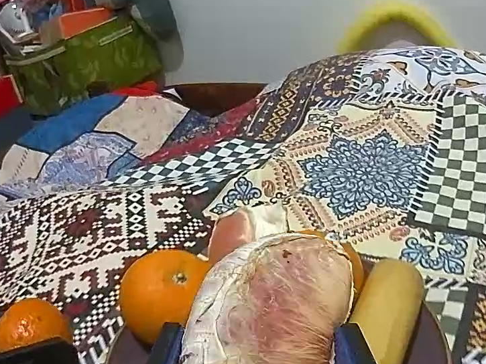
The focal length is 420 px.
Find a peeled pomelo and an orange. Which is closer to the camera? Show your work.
Peeled pomelo: pixel (255, 360), depth ≈ 10.5 cm
Orange: pixel (159, 286), depth ≈ 23.0 cm
Compare the depths: 10.5 < 23.0
Closer: peeled pomelo
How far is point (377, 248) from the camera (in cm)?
31.0
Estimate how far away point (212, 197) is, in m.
0.381
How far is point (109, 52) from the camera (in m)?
1.400
